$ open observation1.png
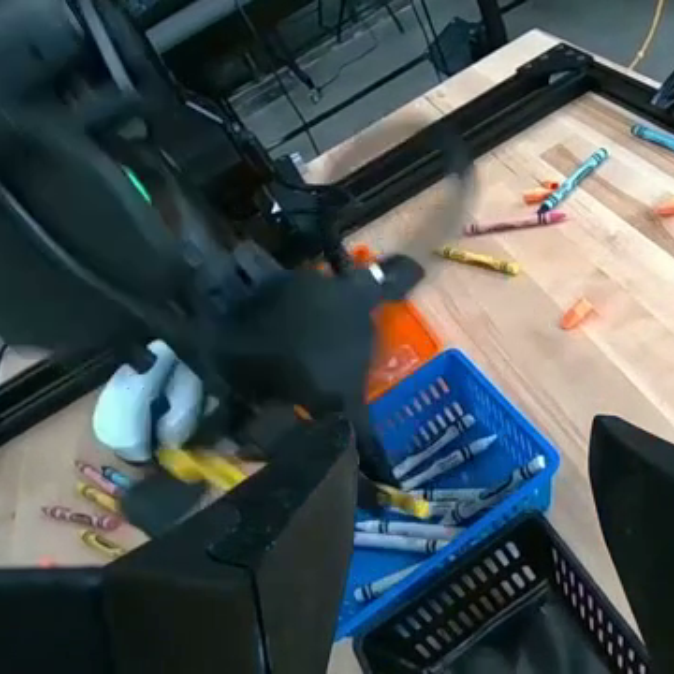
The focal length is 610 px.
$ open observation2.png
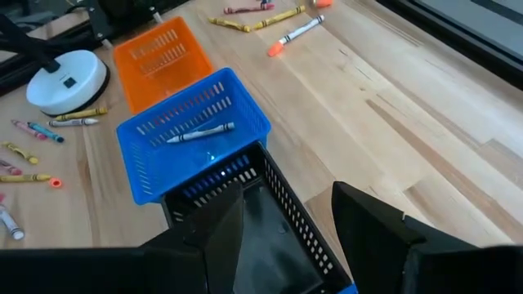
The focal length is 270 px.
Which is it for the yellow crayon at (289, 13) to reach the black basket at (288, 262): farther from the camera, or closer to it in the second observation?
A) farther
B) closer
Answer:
B)
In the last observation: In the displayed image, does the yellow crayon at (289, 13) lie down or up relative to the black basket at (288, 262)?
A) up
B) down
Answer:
A)
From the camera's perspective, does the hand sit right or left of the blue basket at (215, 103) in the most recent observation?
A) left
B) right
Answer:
B)
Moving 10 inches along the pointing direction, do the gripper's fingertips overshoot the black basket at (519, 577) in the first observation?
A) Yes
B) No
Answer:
A)
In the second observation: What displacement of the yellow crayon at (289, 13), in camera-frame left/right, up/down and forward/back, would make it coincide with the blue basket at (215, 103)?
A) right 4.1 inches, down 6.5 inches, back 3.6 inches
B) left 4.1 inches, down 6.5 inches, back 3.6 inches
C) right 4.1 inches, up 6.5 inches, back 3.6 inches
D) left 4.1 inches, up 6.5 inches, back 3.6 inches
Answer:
B)
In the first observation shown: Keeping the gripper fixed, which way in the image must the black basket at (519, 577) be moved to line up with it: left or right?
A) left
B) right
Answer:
A)
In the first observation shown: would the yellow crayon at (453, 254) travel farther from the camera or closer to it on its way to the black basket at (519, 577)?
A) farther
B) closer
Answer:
B)
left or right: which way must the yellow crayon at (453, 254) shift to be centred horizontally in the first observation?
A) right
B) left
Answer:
B)
